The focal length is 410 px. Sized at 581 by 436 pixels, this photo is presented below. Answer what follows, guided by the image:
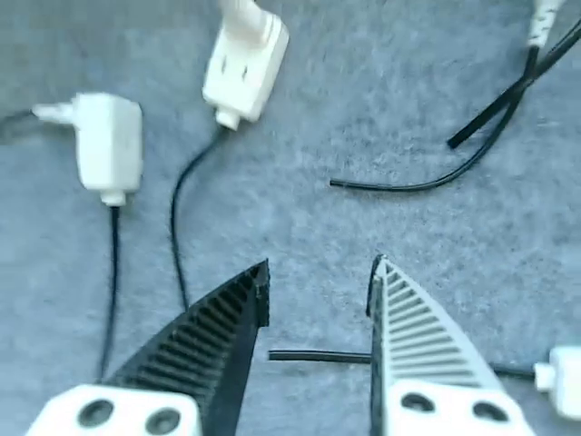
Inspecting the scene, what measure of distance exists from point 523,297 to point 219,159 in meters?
0.170

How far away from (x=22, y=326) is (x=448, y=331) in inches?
11.01

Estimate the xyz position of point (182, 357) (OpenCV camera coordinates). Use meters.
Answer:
(-0.024, 0.030, 0.090)

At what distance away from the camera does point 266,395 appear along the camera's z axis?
0.231 metres

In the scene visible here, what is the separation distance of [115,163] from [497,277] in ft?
0.668

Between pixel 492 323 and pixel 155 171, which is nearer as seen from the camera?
pixel 492 323

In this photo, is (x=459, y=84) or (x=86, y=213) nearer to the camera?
(x=459, y=84)

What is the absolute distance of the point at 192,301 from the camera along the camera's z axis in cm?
23.9

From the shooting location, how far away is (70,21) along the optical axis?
24.4 centimetres

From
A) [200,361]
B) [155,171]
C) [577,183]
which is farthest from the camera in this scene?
[155,171]

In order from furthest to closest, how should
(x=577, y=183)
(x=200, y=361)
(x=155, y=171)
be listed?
(x=155, y=171) > (x=577, y=183) > (x=200, y=361)

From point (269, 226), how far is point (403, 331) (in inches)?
5.40

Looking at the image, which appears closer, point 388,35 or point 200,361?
point 200,361

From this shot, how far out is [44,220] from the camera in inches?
10.23

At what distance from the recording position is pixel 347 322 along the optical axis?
0.219 meters

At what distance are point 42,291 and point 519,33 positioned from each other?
0.306m

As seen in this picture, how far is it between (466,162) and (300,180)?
0.270 ft

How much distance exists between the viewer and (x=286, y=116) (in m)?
0.218

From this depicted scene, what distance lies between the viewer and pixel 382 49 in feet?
0.671

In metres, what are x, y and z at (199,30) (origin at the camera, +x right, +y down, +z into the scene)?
(-0.049, -0.103, 0.225)

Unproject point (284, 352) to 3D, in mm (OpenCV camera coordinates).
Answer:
(-3, 74, 226)

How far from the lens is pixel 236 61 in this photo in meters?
0.204

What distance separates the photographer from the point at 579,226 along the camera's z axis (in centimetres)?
19.0
